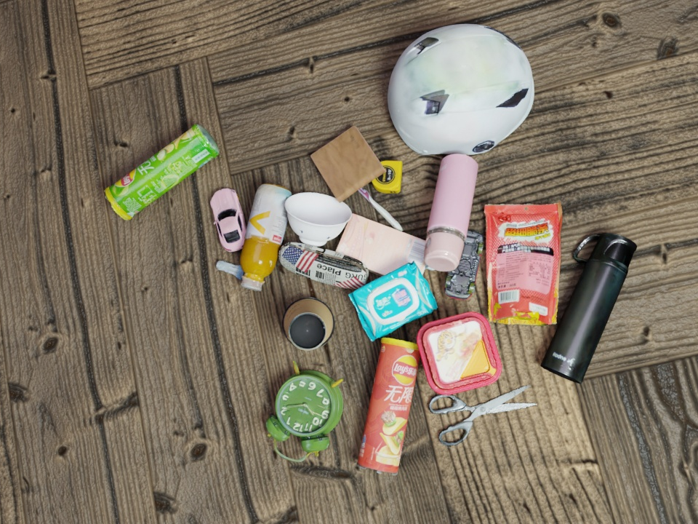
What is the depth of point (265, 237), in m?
1.155
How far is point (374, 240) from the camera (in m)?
1.158
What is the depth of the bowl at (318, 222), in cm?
117.2
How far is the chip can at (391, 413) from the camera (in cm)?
110.8
